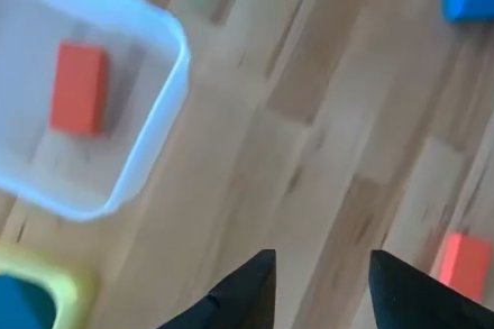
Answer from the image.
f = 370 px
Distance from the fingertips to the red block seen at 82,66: 24 cm.
